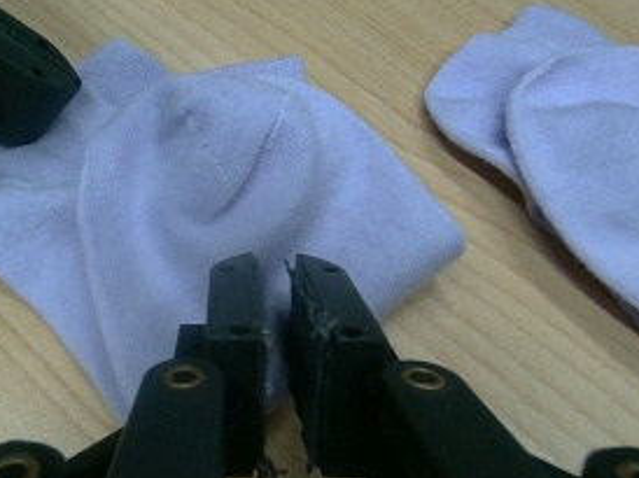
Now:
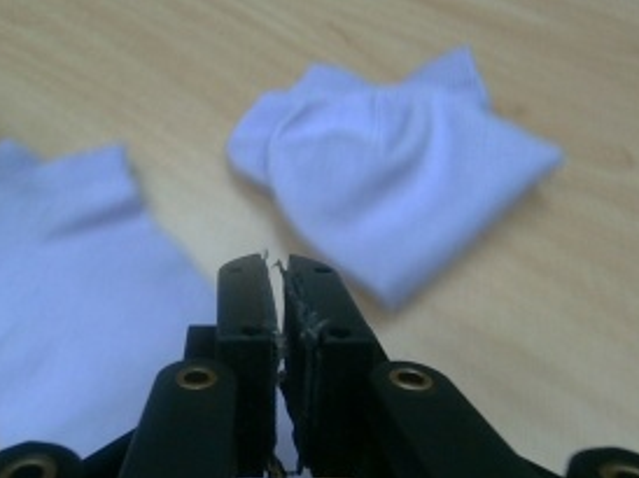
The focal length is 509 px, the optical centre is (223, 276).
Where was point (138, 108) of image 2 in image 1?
[292, 31]
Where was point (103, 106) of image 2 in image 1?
[243, 20]
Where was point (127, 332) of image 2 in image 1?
hidden
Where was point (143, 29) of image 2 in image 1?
out of view
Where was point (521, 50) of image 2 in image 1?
out of view
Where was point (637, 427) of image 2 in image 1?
out of view
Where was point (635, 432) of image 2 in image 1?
out of view
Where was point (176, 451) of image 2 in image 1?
on the gripper
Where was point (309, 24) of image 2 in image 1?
out of view
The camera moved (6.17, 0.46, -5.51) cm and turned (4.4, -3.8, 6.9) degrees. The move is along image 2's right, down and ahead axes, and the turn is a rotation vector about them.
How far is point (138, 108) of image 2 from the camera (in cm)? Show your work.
Match in image 1: (292, 31)
Lens distortion: small
Without the rotation = (292, 31) rotated by (-4.4, 3.8, -6.9) degrees = (297, 67)
Parallax in x = 297 - 138 = 159 px
Pixels from centre = 297 - 223 = 74 px
Depth = (focal length * move right - pixels from centre * move ahead) / parallax = (509 * 6.17 - 74 * (-5.51)) / 159 = (3140.53 - (-407.74)) / 159 = 3548.27 / 159 = 22.3 cm
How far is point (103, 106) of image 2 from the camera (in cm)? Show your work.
Match in image 1: (243, 20)
Lens distortion: small
Without the rotation = (243, 20) rotated by (-4.4, 3.8, -6.9) degrees = (248, 64)
Parallax in x = 248 - 103 = 145 px
Pixels from centre = 248 - 223 = 25 px
Depth = (focal length * move right - pixels from centre * move ahead) / parallax = (509 * 6.17 - 25 * (-5.51)) / 145 = (3140.53 - (-137.75)) / 145 = 3278.28 / 145 = 22.6 cm
